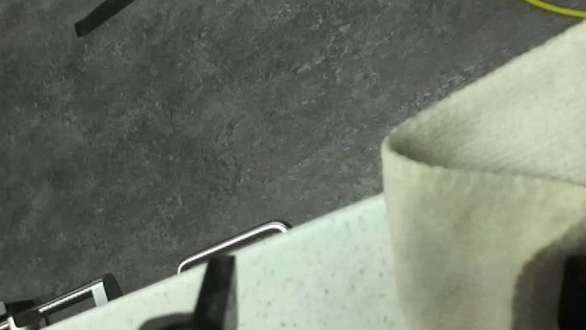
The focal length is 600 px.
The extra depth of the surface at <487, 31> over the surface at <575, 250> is 91.1 centimeters.
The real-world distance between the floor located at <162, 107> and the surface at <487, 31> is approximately 79.3 centimeters.
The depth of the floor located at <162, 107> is 149.1 centimeters.
